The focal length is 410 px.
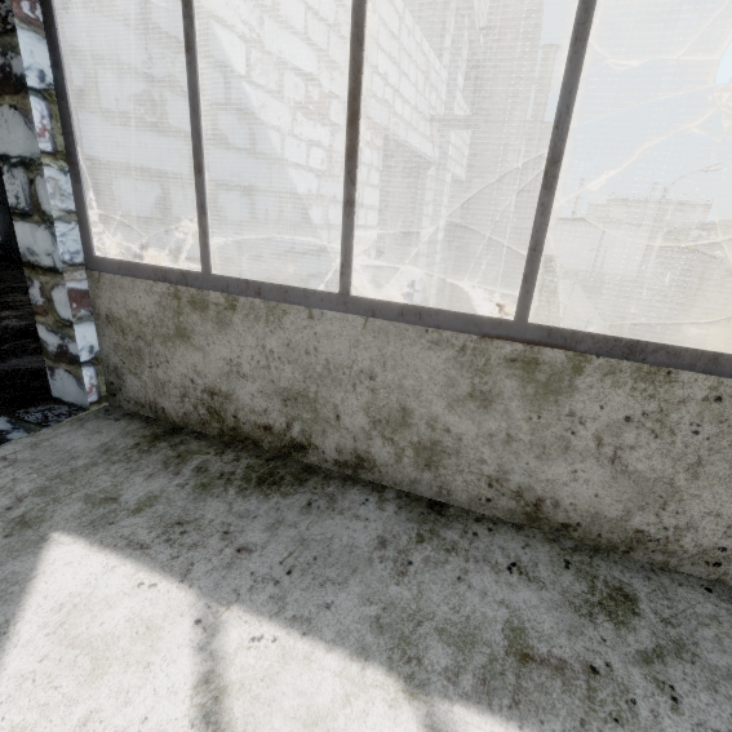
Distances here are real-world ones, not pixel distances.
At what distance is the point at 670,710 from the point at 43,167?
10.3ft

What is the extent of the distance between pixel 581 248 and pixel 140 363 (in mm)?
75503

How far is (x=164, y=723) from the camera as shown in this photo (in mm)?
997

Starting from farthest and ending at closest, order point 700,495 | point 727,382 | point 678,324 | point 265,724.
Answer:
1. point 678,324
2. point 700,495
3. point 727,382
4. point 265,724

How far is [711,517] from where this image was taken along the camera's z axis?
1.43 m

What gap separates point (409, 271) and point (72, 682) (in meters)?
8.13

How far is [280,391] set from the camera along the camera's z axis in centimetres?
202

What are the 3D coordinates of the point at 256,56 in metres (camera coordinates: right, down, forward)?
(-0.80, -2.27, 3.16)

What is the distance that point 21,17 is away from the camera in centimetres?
186

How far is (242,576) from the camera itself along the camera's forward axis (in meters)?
1.42

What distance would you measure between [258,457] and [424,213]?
7485mm

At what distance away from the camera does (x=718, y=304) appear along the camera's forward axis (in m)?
43.7

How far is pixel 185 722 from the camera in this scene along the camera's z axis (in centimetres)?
100

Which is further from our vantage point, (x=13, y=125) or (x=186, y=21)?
(x=13, y=125)

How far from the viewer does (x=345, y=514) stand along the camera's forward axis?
1740 mm

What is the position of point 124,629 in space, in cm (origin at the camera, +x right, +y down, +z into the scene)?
(-70, 77, 122)

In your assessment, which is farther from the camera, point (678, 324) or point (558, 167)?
point (678, 324)

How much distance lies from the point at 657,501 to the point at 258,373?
178 cm

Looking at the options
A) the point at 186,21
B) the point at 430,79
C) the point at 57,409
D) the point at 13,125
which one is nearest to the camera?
the point at 186,21

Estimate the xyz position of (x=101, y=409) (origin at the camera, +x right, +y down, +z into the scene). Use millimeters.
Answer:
(-1540, 261, 2482)

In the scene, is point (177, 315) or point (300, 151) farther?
point (300, 151)

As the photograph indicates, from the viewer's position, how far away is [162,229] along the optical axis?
2.68 meters

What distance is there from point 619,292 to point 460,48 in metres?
48.7
